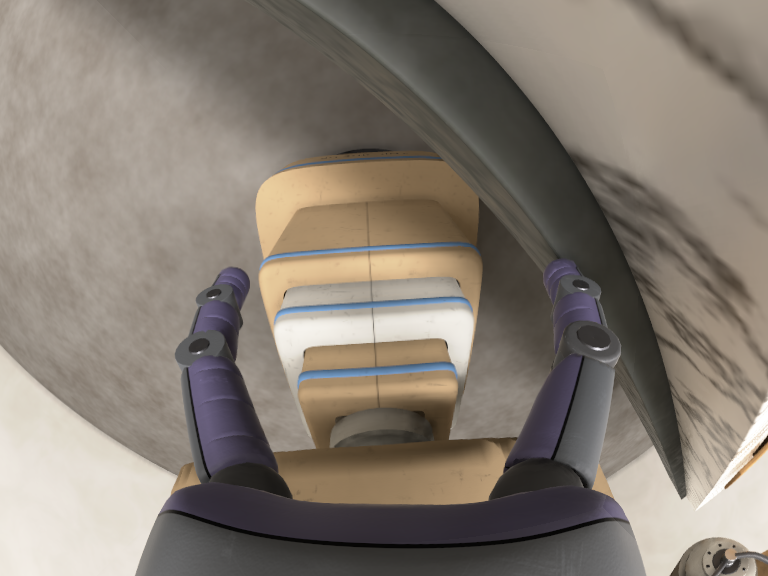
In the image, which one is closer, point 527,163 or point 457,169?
point 527,163

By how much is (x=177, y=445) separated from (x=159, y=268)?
123.0 centimetres

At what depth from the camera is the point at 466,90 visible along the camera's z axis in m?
0.10

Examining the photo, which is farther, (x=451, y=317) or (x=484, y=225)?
(x=484, y=225)

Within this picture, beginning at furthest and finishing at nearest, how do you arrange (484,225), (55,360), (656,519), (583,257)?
(656,519) > (55,360) > (484,225) > (583,257)

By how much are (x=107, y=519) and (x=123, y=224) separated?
1.85 meters

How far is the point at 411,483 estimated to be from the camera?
20.4 centimetres

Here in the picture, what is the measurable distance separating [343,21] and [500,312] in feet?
3.66

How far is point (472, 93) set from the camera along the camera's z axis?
95mm

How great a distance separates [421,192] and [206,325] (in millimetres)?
631

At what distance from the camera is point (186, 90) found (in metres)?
0.66

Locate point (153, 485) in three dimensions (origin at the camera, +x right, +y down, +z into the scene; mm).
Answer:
(-1566, 1342, 1517)

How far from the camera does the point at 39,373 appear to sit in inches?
47.13

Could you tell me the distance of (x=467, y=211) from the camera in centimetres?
69.8

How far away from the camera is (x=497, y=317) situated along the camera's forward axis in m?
1.11

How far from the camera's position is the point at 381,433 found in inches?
12.52

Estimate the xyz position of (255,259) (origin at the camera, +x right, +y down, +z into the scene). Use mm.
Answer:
(-394, -87, 940)

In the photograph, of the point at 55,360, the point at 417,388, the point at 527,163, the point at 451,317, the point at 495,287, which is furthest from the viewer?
the point at 55,360

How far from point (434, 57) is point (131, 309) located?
53.89 inches

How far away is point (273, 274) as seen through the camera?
0.43 m

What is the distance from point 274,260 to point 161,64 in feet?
2.53

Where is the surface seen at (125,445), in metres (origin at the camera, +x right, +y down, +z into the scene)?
(-1.777, 1.083, 1.539)

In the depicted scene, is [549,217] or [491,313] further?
[491,313]
